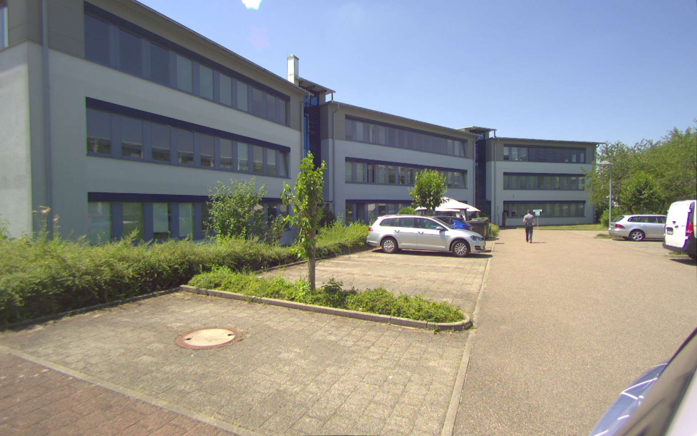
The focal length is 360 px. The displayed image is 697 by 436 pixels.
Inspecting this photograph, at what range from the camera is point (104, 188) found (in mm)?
13088

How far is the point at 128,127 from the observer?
14218 millimetres

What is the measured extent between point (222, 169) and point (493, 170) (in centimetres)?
3267

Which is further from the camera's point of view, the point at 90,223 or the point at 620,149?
the point at 620,149

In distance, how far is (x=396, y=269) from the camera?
9.61 metres

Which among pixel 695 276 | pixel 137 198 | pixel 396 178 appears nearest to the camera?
pixel 695 276

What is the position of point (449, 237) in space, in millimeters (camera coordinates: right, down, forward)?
(3828, 836, 13034)

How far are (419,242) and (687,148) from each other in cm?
2639

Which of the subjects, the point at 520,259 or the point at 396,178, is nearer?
the point at 520,259

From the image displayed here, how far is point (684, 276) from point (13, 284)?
12603mm

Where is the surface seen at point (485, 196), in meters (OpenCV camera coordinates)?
(16.48, -1.97, 41.93)

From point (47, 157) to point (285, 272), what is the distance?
905 centimetres

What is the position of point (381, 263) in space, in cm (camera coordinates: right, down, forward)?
(111, 142, 1068)

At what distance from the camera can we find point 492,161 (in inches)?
1626

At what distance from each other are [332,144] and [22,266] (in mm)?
23157

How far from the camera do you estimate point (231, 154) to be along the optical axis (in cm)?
1906

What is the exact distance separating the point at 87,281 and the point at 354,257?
26.3 feet

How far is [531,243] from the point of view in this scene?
17.6 metres

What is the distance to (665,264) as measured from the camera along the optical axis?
10289 millimetres

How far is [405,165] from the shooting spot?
107 feet

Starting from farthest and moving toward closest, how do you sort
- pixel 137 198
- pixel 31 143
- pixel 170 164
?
pixel 170 164 > pixel 137 198 > pixel 31 143

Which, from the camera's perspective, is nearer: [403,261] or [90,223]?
[403,261]

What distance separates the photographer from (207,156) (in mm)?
17657
